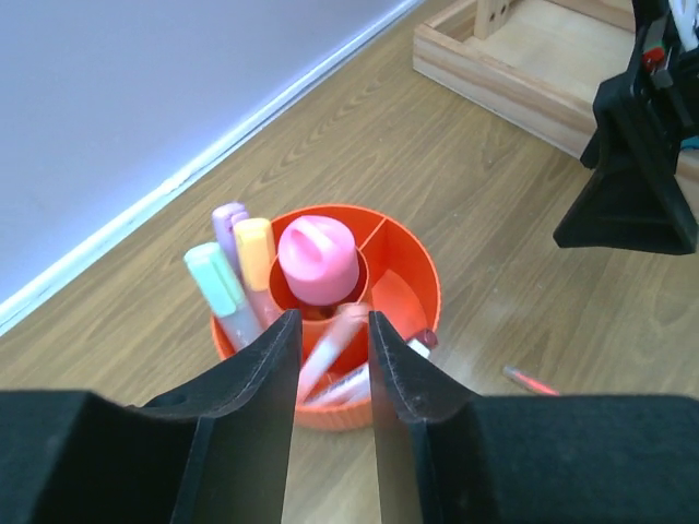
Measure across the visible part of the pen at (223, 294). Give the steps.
Real size ≈ 2.1 cm
Edges: (209, 302), (240, 286)
Apparent size = √((240 − 209)² + (302 − 286)²) = 35 px
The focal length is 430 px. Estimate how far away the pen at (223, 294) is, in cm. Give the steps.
Distance from the camera = focal length × real size ÷ apparent size = 430 × 2.1 ÷ 35 = 25.8 cm
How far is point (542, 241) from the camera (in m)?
0.393
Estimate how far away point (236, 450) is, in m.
0.065
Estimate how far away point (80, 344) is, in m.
0.383
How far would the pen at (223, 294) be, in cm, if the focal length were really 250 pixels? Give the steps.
Distance from the camera = focal length × real size ÷ apparent size = 250 × 2.1 ÷ 35 = 15.0 cm
